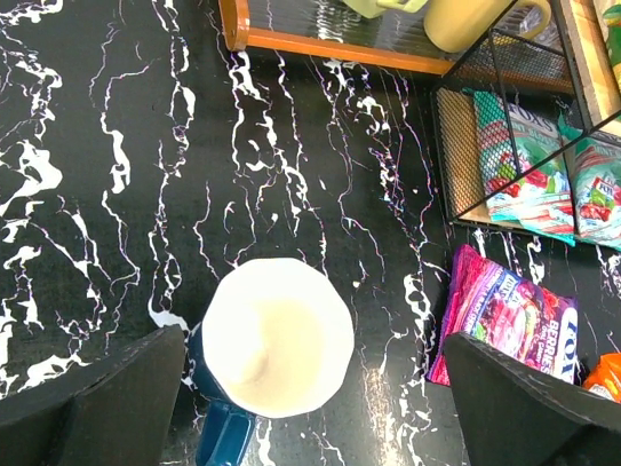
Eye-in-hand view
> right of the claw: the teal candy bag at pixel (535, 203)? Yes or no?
yes
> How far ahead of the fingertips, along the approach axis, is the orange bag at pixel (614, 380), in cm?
13.6 centimeters
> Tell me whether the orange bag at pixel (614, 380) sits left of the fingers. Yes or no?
no
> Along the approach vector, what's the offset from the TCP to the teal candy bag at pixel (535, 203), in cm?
27.4 centimeters
